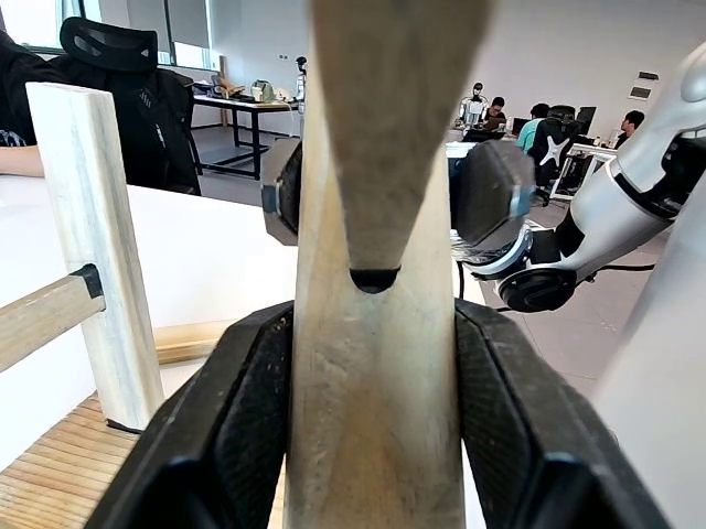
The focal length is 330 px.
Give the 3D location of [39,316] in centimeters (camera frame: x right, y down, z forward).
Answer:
(-16.4, 1.6, 16.9)

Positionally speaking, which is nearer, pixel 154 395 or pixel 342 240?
pixel 342 240

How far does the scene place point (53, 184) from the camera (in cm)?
17.6

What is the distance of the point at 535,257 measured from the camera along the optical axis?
0.361 m

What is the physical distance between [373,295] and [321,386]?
2.4cm

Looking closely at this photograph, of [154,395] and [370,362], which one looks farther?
[154,395]

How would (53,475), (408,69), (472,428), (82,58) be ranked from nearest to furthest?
(408,69), (472,428), (53,475), (82,58)

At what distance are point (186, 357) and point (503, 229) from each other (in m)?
0.318

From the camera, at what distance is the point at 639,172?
282 mm

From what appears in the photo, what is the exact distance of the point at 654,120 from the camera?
26.4cm

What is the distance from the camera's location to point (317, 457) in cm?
7.6

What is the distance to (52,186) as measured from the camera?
0.177 metres

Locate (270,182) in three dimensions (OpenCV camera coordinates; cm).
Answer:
(-2.4, -2.7, 8.7)

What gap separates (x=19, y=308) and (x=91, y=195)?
0.212 feet

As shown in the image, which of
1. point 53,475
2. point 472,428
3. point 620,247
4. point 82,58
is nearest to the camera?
point 472,428

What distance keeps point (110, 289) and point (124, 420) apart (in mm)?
103

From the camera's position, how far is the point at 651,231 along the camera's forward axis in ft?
0.983

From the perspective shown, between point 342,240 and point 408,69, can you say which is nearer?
point 408,69

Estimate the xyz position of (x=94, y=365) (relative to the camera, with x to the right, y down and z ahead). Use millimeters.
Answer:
(-178, 53, 221)

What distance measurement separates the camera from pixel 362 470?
0.075 metres

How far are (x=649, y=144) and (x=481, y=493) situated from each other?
33.2 centimetres

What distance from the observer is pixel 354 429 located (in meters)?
0.075

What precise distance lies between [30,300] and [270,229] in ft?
0.519
